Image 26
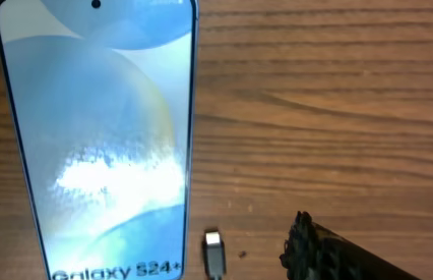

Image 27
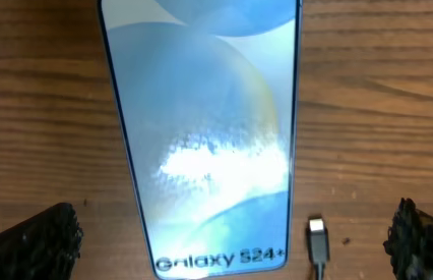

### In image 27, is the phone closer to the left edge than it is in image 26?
no

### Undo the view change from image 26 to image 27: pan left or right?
right

